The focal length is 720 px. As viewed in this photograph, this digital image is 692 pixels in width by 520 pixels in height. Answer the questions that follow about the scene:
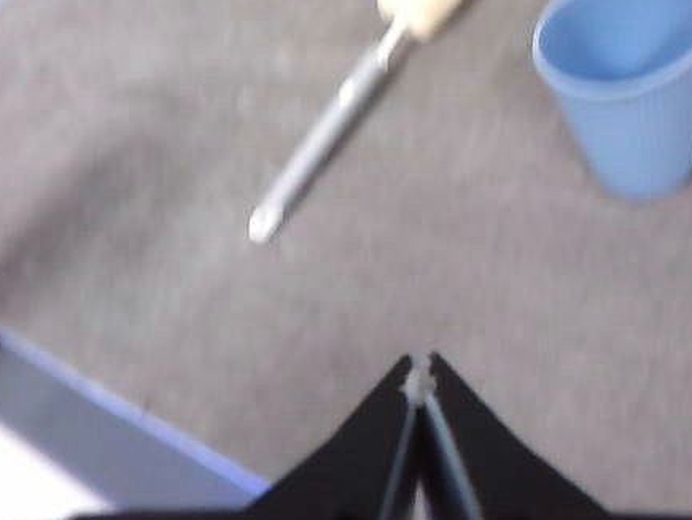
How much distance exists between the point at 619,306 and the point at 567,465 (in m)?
0.087

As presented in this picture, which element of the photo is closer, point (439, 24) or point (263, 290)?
point (263, 290)

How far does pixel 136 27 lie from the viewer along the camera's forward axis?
71.1cm

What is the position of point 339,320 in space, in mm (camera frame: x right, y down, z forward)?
(-4, 37, 438)

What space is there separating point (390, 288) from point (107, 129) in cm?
33.6

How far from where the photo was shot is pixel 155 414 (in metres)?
0.463

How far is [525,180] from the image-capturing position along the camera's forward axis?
430 millimetres

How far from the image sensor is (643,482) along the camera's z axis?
0.321 m

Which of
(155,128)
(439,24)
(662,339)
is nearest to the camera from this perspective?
(662,339)

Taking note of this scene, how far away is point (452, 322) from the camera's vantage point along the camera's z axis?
40.4 cm

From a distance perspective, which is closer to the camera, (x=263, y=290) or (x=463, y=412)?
(x=463, y=412)

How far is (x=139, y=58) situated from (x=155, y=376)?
33.5cm

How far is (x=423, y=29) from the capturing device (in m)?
0.517

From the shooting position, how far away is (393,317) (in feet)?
1.386

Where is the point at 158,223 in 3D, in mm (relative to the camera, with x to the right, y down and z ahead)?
(-138, -28, 552)

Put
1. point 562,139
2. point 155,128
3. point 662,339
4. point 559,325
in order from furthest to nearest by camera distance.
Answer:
1. point 155,128
2. point 562,139
3. point 559,325
4. point 662,339

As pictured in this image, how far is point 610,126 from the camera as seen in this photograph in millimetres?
321

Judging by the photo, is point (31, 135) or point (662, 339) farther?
point (31, 135)

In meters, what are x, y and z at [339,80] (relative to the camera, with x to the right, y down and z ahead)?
(-0.005, -0.138, 0.548)

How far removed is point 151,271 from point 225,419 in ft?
0.462

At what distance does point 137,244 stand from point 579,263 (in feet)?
1.066

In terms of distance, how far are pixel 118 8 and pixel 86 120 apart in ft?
0.501

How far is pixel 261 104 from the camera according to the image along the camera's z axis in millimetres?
572
